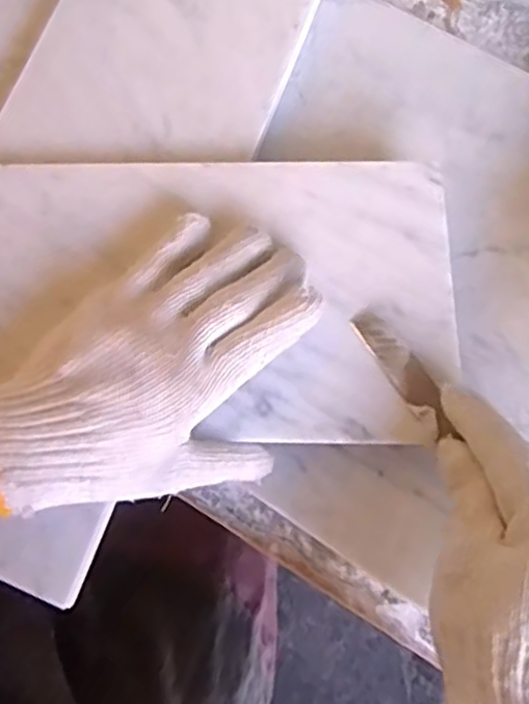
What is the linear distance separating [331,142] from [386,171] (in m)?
0.048

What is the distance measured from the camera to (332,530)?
0.383m

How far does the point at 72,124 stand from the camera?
1.237 feet

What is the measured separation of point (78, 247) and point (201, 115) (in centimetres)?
10.8

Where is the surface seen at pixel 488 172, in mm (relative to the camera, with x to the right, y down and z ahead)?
(133, -108, 408)

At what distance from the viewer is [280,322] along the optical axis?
1.076 feet

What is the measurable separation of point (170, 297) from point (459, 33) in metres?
0.272

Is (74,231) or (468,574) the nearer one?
(468,574)

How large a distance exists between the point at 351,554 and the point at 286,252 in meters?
0.163

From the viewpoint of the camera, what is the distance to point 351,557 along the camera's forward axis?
384 millimetres

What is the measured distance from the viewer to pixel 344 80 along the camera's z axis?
1.350ft

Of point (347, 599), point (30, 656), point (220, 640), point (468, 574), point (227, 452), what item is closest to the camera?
point (468, 574)

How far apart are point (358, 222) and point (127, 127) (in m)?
0.145

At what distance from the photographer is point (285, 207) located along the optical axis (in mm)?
367

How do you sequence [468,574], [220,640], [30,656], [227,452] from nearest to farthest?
[468,574] → [227,452] → [30,656] → [220,640]

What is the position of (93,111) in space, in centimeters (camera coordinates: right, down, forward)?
(-10.1, -14.2, 37.8)

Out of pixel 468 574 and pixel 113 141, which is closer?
pixel 468 574

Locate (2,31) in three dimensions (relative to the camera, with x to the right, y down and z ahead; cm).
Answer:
(-17.1, -20.9, 40.5)

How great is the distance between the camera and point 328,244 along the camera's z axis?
0.367 m

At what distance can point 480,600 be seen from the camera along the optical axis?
29.9 cm

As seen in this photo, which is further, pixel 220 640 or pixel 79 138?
pixel 220 640

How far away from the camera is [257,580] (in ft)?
2.113

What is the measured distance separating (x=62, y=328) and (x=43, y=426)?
5.3cm
